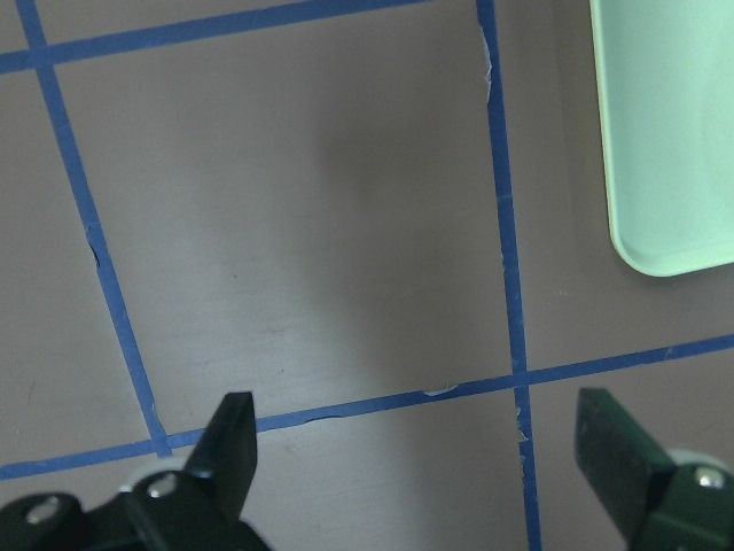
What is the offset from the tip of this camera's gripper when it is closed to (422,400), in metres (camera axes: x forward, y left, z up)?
(0.194, -0.019, -0.044)

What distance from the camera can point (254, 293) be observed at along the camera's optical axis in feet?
1.076

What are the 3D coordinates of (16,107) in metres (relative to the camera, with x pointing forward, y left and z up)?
(0.293, 0.197, 0.091)

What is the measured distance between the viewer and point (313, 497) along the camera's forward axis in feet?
1.203

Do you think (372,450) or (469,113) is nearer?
(469,113)

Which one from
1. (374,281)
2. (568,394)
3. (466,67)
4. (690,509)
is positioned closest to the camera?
(690,509)

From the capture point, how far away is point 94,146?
11.82 inches

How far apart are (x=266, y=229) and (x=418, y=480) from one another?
0.199m

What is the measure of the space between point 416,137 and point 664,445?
275 millimetres

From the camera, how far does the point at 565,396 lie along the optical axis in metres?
0.359

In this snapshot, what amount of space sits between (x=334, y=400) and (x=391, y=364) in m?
0.044

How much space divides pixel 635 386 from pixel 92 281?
1.160ft

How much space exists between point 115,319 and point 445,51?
25.1 cm

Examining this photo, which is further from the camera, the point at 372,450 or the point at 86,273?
the point at 372,450

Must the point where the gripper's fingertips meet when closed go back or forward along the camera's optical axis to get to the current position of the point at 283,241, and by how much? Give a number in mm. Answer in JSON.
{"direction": "forward", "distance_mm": 162}

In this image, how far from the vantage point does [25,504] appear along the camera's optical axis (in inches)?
3.62

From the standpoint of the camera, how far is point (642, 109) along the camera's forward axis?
0.312m

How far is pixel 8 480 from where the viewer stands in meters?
0.352

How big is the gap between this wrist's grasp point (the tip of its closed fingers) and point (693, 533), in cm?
8.7

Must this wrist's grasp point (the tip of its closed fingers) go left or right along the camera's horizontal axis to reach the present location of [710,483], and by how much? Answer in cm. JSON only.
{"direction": "right", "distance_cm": 4.9}

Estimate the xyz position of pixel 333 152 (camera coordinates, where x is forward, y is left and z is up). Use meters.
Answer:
(0.309, 0.025, 0.070)

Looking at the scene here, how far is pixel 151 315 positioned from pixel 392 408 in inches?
6.41

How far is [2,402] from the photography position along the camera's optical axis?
1.105 feet

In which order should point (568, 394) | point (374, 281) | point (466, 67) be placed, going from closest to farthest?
1. point (466, 67)
2. point (374, 281)
3. point (568, 394)

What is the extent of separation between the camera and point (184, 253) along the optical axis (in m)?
0.319

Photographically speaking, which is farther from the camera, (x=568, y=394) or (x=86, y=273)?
(x=568, y=394)

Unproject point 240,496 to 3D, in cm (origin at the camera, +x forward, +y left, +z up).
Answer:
(12.7, 3.2, -5.3)
